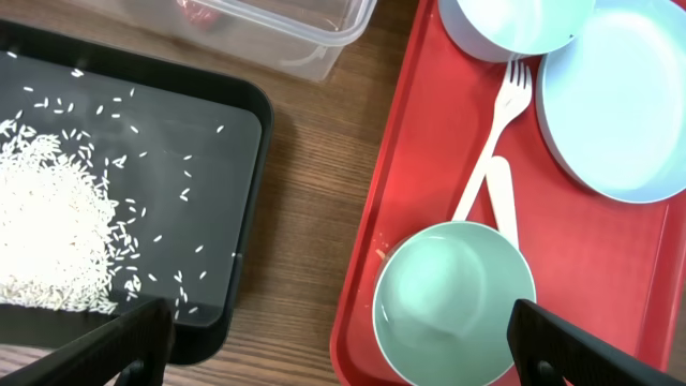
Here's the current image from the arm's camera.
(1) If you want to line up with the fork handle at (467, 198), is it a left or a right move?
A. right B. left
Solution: A
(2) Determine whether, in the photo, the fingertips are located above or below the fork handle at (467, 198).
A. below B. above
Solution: A
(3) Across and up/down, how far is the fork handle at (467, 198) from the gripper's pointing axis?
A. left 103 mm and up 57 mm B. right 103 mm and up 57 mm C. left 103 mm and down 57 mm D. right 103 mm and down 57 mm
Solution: D
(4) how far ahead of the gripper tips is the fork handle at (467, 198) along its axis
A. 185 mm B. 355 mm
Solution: A
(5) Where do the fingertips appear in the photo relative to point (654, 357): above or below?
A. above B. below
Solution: A
